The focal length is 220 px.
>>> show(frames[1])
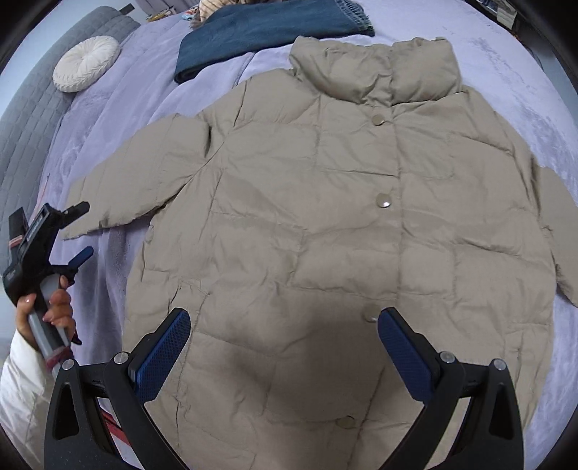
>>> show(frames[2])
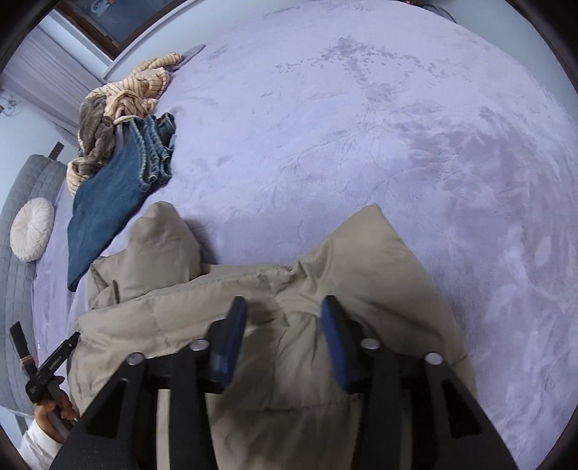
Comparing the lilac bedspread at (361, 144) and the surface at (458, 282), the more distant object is the lilac bedspread at (361, 144).
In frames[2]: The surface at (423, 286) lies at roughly 97 mm from the camera.
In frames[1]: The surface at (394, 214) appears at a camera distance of 188 mm.
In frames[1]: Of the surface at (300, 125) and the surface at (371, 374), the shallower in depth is the surface at (371, 374).
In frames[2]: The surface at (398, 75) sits 220 mm from the camera.
